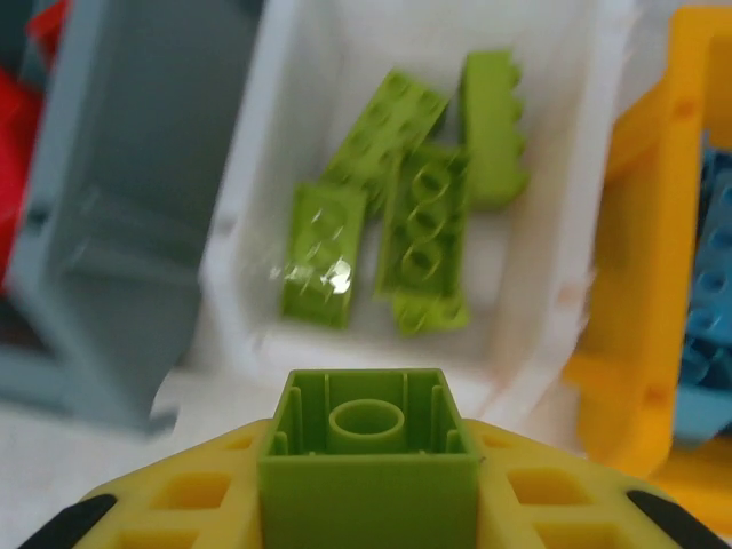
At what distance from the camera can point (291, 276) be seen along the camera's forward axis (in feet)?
0.645

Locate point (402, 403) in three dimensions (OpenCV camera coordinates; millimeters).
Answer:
(9, 26, 93)

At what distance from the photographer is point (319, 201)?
196 millimetres

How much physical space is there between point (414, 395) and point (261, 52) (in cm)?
12.6

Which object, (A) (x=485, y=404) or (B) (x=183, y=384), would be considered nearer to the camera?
(A) (x=485, y=404)

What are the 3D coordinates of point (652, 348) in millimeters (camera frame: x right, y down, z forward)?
(87, 21, 132)

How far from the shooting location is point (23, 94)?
0.710 feet

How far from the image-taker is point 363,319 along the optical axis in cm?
21.8

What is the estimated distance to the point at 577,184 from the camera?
142 mm

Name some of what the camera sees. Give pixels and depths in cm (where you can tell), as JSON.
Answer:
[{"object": "lime green brick", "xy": [366, 469], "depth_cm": 6.5}, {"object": "white bin", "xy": [332, 102], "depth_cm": 21.9}, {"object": "orange-yellow bin", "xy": [623, 286]}]

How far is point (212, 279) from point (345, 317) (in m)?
0.069

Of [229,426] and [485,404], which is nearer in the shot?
[485,404]

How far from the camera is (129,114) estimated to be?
5.45 inches

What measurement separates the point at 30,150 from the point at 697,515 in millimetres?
291

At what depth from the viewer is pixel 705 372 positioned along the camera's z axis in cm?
17.3

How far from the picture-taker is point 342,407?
0.088 m

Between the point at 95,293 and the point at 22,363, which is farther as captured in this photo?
the point at 22,363

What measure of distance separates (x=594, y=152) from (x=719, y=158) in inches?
3.13
